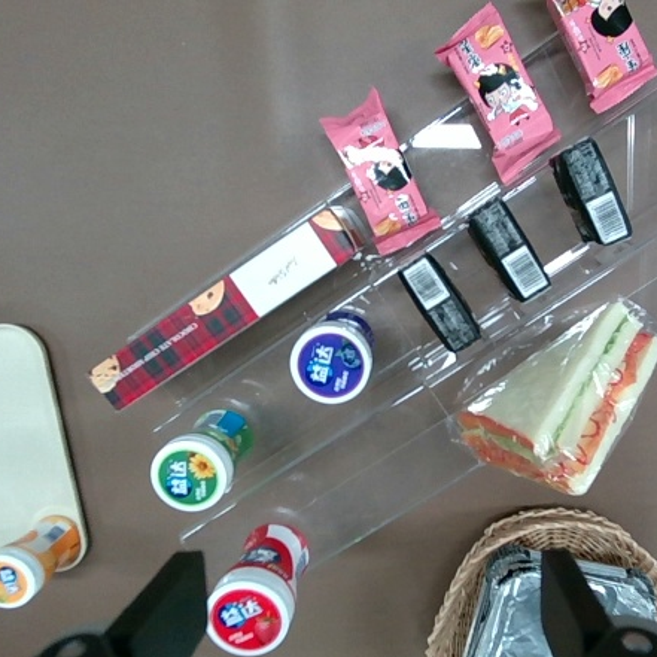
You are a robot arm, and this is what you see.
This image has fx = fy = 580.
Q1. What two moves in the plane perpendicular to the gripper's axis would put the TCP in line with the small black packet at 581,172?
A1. right by 0.122 m and up by 0.149 m

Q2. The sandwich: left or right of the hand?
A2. right

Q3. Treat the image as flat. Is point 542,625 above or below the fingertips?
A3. below

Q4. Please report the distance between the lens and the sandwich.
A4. 0.318 m

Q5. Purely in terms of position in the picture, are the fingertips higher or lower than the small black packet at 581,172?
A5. lower

